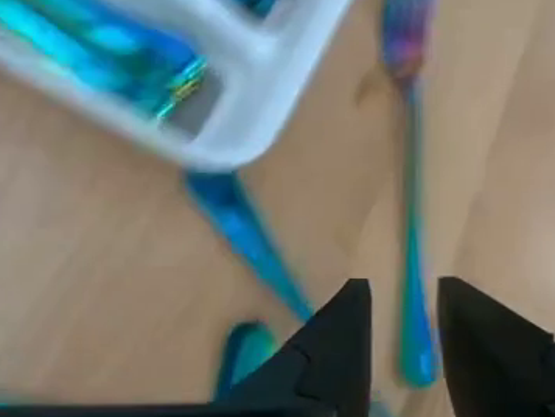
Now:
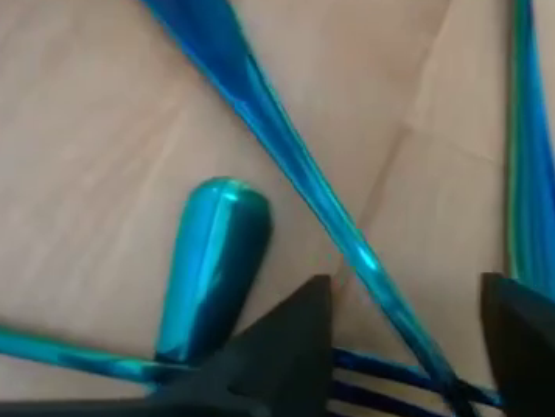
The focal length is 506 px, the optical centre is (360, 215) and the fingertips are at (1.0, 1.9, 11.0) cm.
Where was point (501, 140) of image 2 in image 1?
[395, 289]
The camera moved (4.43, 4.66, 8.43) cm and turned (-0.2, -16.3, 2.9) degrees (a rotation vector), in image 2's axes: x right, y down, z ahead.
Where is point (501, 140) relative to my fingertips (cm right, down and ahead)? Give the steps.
In image 1: (395, 289)
Lens distortion: small
With the camera's turn undone = (395, 289) rotated by (0.2, 16.3, -2.9) degrees = (551, 286)
Disparity in y = 286 − 140 = 146 px
Pixels from centre = 286 − 215 = 71 px
Depth = (focal length × move down − pixels from centre × move ahead) / disparity = (506 × 4.66 − 71 × 8.43) / 146 = (2357.96 − 598.53) / 146 = 1759.43 / 146 = 12.1 cm
Right of the camera = (x − centre x) × depth / focal length = (501 − 360) × 12.1 / 506 = 3.4 cm
Down from the camera = (y − centre y) × depth / focal length = (140 − 215) × 12.1 / 506 = -1.8 cm
From the fingertips = (right, down, depth) − fingertips = (3.4, -1.8, 12.1) − (1.0, 1.9, 11.0) = (2.4, -3.7, 1.1) cm
Between the fingers? no
